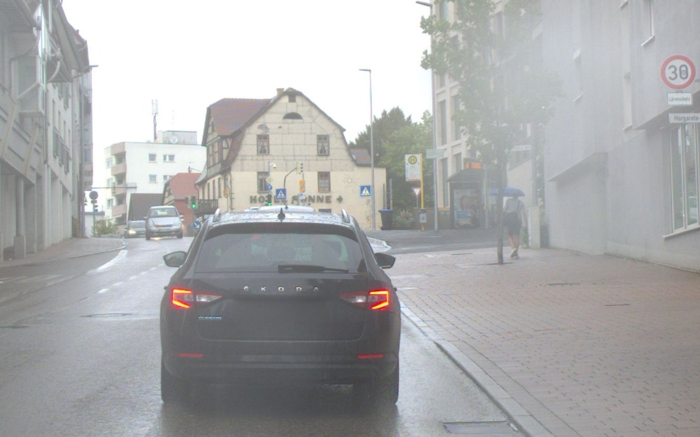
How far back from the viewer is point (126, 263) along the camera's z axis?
12.1 metres

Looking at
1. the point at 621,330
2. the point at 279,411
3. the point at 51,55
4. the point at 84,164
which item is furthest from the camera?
the point at 84,164

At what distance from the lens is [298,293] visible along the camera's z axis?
12.1 meters

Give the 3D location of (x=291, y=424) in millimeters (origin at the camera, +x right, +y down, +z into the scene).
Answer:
(-404, 1409, 12289)

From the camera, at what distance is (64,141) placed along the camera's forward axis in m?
64.8

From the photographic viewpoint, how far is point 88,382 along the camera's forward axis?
50.1 feet

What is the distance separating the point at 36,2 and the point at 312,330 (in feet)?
128

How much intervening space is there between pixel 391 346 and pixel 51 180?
164ft

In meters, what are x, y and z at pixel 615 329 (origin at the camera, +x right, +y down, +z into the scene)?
(3.10, 1.29, 20.86)

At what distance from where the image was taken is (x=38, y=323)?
78.4 feet

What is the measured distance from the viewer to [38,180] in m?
58.3

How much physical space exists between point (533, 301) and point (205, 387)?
16.0 m

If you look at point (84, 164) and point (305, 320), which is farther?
point (84, 164)

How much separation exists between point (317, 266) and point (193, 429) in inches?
55.1

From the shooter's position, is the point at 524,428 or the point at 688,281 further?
the point at 688,281

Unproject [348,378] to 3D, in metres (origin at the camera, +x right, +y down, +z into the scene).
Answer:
(-0.01, 1.08, 12.07)

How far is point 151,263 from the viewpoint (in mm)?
12069

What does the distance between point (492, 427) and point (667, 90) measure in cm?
2374

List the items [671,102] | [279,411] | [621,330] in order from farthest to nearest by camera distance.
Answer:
1. [671,102]
2. [621,330]
3. [279,411]

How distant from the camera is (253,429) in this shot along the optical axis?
1216cm

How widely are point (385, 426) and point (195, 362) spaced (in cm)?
137

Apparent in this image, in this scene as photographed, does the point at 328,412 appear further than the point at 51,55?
No

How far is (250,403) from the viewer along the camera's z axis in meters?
12.0
